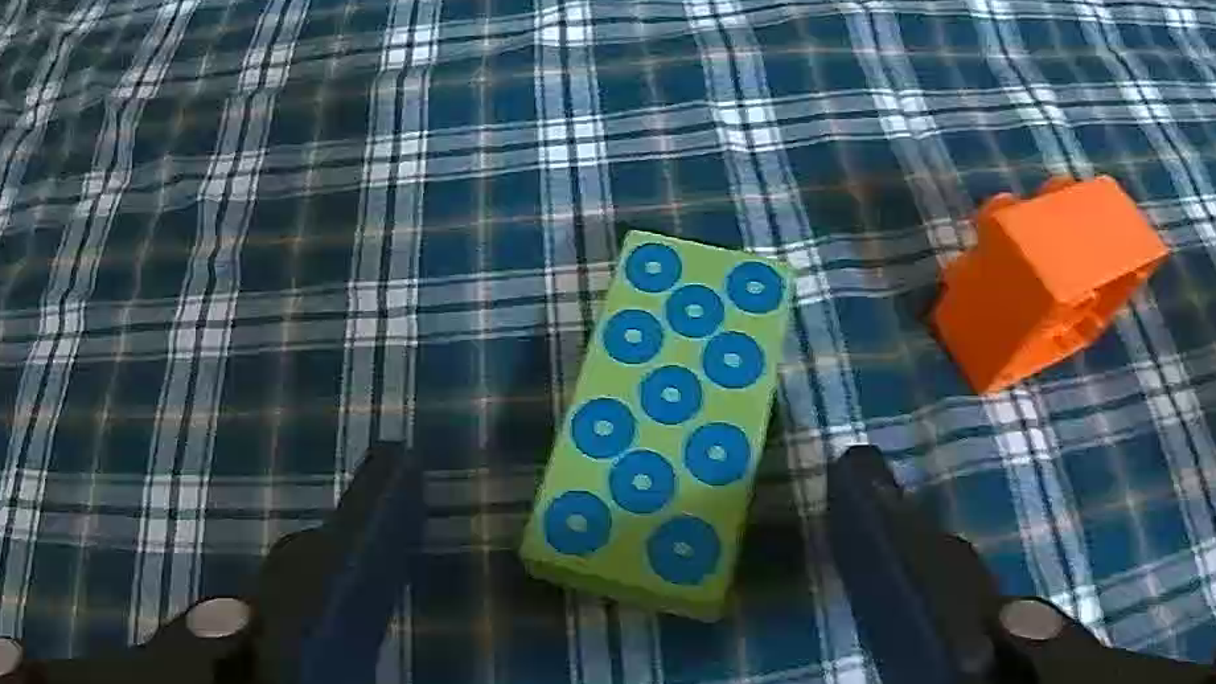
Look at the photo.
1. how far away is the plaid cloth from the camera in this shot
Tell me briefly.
About 5.9 in.
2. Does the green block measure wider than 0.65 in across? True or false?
True
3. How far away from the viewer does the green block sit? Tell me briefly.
Looks like 4.4 in.
